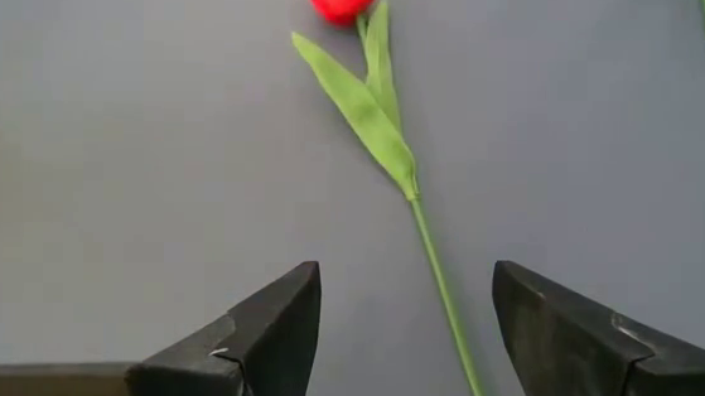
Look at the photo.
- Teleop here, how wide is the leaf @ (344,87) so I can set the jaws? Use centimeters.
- 1.7 cm
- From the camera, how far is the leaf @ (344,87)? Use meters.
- 0.199 m
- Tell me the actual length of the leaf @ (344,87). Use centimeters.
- 8.7 cm
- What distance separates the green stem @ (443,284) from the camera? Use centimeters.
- 18.6 cm
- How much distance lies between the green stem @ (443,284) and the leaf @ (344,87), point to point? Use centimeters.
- 10.5 cm
